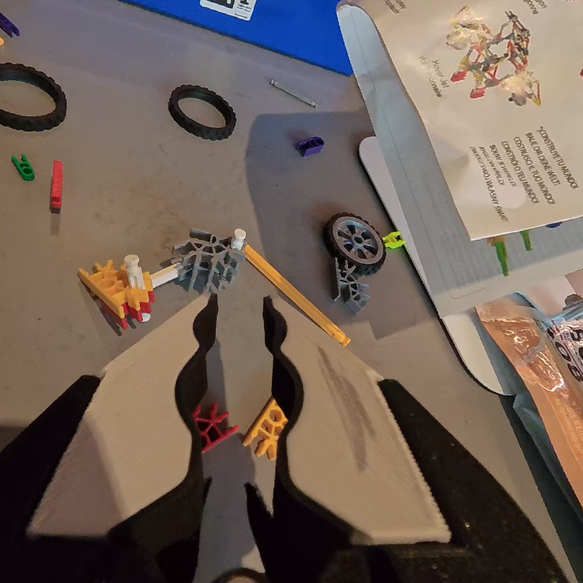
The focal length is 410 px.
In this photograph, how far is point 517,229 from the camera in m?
0.137

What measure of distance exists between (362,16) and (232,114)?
3.66 inches

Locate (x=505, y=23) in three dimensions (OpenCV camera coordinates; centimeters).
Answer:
(7.6, -9.6, 17.6)

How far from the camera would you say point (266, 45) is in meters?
0.369

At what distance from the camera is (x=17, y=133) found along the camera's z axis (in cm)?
21.0

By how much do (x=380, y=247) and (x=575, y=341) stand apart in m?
0.172

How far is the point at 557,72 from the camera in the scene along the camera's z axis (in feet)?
0.533

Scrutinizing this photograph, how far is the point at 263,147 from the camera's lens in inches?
11.71

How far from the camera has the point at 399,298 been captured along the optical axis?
27.6cm

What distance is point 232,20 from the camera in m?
0.345

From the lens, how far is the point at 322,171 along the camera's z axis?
314 millimetres

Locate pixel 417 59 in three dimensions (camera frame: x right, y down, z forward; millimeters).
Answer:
(45, -85, 172)

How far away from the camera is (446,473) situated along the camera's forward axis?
73mm

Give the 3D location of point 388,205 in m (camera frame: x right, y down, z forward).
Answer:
(0.067, -0.059, 0.319)
